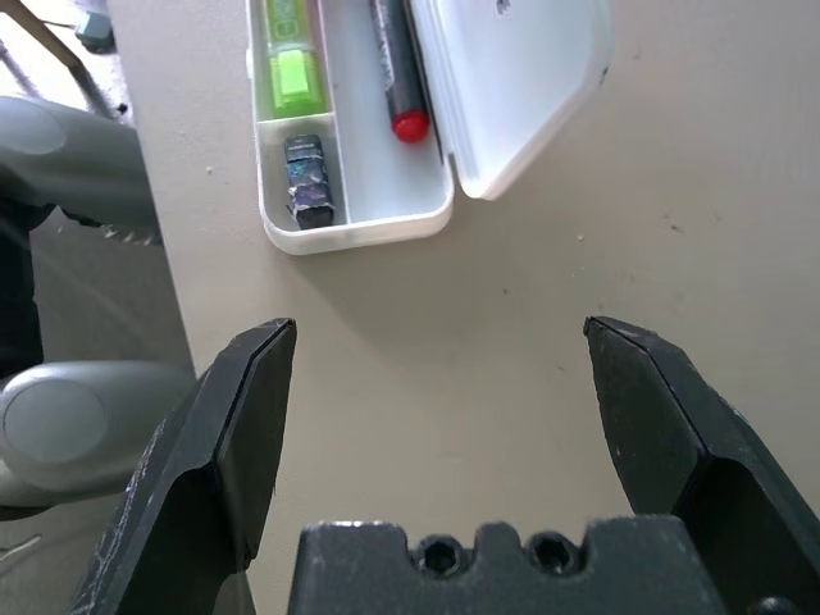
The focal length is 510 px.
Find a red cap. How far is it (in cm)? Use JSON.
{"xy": [411, 127], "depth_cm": 23.9}
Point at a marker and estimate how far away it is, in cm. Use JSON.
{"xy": [402, 77], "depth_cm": 24.0}
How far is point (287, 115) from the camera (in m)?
0.24
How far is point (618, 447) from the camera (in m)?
0.10
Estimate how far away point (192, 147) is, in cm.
24.8
